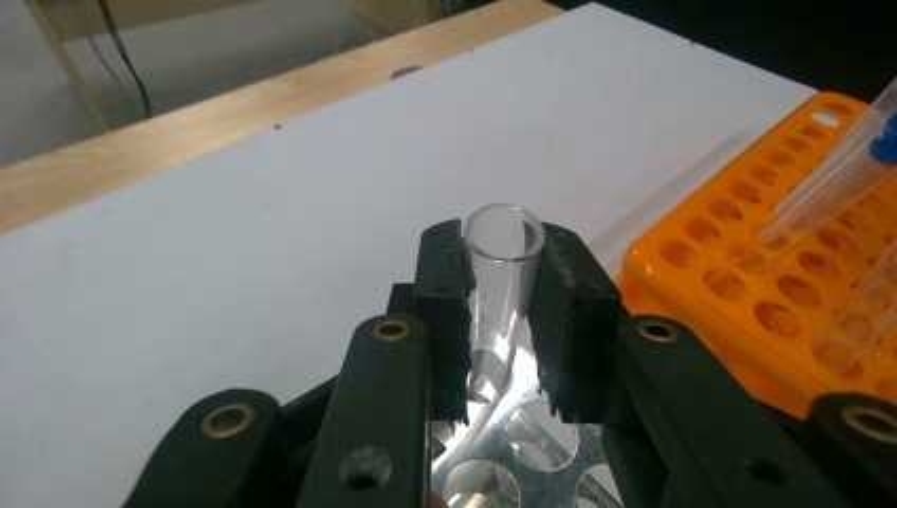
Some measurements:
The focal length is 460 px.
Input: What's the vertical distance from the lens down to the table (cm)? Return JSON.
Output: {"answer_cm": 19.3}
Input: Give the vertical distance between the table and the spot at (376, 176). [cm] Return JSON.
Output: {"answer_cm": 0.0}
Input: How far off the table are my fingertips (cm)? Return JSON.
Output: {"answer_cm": 10.5}
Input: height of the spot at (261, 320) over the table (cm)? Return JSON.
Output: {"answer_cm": 0.0}
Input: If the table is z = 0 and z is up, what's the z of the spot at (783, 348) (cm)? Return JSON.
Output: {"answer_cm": 4.7}
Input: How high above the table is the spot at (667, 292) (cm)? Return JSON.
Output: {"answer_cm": 4.3}
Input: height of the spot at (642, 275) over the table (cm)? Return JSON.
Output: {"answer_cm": 4.3}
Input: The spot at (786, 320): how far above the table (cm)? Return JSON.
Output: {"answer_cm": 4.4}
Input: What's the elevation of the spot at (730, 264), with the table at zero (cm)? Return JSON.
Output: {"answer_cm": 4.6}
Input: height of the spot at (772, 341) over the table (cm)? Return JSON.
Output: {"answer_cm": 4.7}
